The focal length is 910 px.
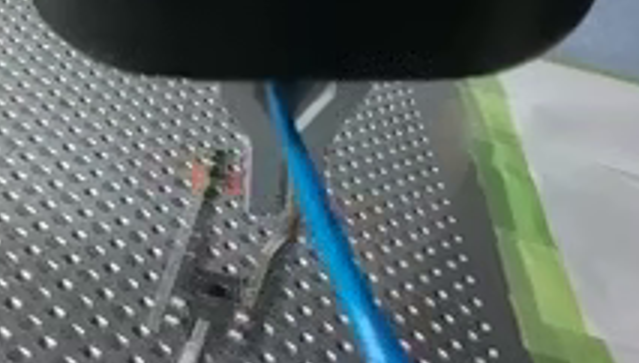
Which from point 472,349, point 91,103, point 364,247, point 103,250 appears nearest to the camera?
point 103,250

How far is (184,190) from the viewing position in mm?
523

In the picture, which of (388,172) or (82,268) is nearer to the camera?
(82,268)

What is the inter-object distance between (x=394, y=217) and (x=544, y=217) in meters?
0.120

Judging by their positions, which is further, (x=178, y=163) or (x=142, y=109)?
(x=142, y=109)

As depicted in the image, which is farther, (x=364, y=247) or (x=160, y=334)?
(x=364, y=247)

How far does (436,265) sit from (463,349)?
0.068 m

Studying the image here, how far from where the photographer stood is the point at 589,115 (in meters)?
0.818

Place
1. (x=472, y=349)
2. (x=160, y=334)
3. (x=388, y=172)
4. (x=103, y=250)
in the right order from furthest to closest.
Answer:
1. (x=388, y=172)
2. (x=472, y=349)
3. (x=103, y=250)
4. (x=160, y=334)

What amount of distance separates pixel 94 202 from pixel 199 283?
0.243m

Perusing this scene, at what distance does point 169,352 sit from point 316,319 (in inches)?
3.32

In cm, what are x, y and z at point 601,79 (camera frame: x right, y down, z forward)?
(27.0, -9.9, 91.7)

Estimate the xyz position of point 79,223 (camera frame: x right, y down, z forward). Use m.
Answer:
(-0.125, 0.022, 0.465)

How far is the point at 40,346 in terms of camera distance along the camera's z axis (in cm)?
39.2

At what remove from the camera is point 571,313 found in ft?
1.777

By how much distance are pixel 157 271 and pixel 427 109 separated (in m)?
0.329

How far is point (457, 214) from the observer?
1.955ft

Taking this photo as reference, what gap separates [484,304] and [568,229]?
5.39 inches

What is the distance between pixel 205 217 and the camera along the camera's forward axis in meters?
0.246

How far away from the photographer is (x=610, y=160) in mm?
761

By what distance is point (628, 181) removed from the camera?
740 mm

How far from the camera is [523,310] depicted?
530mm

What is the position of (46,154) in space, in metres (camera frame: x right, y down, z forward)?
(-0.157, -0.015, 0.511)
